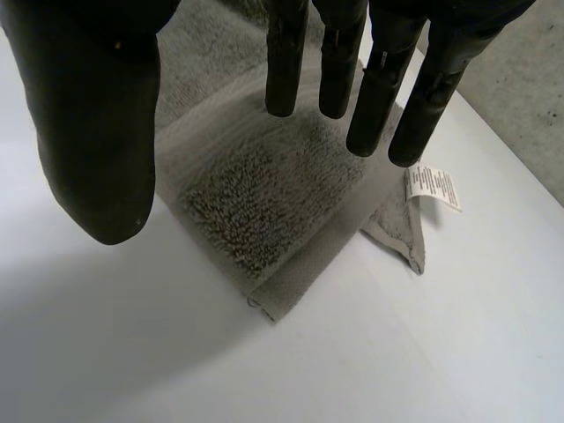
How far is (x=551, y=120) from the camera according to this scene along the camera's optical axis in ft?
1.819

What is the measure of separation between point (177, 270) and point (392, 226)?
0.497ft

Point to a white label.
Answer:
(434,187)

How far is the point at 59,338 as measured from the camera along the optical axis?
110mm

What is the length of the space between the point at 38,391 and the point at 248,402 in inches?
2.60

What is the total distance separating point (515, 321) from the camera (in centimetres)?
25.6

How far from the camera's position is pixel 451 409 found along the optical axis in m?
0.173

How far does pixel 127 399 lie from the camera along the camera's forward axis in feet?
0.360

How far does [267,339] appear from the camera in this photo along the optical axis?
14.0cm

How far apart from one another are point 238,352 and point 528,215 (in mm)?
442

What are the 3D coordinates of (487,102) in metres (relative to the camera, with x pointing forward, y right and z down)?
(0.610, 0.370, -0.188)

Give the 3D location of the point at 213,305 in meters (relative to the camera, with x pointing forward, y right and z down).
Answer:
(0.137, -0.026, 0.038)

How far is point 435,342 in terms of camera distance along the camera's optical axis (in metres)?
0.194

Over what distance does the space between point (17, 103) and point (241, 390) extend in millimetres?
150

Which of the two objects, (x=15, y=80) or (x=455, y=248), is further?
(x=455, y=248)

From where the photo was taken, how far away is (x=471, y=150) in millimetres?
457

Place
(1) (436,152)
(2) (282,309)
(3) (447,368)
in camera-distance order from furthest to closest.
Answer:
(1) (436,152)
(3) (447,368)
(2) (282,309)

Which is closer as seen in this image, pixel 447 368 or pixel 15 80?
pixel 15 80
